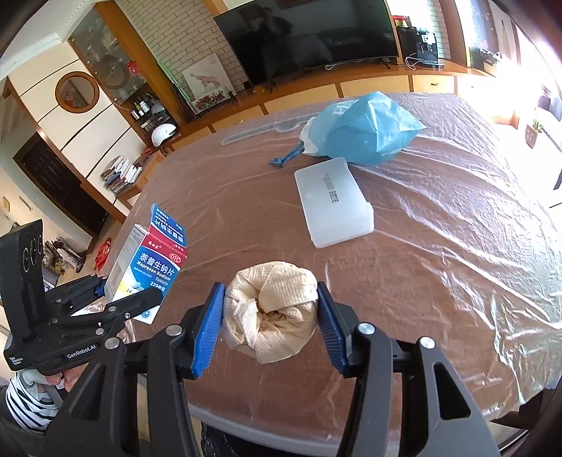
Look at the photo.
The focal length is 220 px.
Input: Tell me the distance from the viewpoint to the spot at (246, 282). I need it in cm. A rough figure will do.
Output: About 11 centimeters.
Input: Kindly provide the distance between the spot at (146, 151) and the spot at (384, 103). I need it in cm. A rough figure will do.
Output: I'd say 232 centimeters.
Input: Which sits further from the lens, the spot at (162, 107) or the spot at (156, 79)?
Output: I'd go with the spot at (162, 107).
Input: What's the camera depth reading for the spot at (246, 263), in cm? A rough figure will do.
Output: It's about 21 centimeters away.
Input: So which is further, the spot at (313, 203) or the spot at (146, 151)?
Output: It's the spot at (146, 151).
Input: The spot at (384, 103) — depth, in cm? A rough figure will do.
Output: Maybe 15 centimeters.
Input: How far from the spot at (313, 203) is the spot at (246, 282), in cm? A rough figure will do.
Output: The distance is about 10 centimeters.
